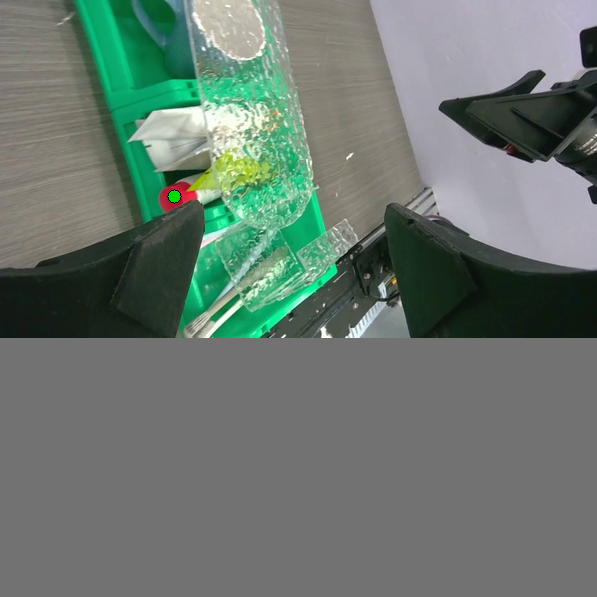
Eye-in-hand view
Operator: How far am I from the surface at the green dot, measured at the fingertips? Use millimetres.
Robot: The fingertips are 155 mm from the surface at the green dot.
